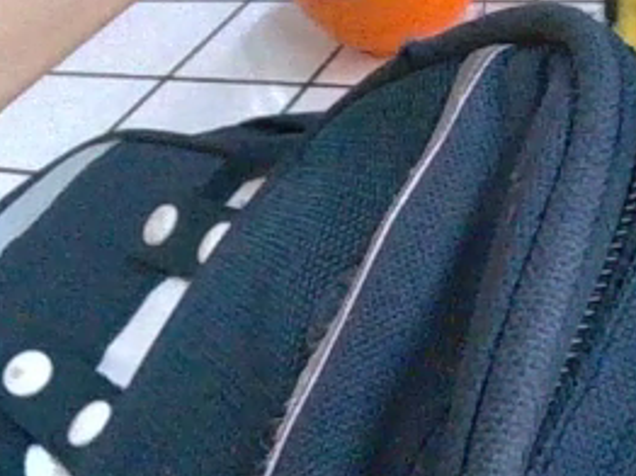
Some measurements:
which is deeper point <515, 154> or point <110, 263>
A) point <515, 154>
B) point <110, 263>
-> B) point <110, 263>
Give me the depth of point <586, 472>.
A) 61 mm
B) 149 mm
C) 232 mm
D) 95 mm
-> D) 95 mm
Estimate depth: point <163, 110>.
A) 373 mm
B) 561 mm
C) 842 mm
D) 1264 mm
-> B) 561 mm
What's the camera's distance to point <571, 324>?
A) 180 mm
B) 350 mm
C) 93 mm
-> C) 93 mm
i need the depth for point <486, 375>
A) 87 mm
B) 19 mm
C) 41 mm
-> A) 87 mm
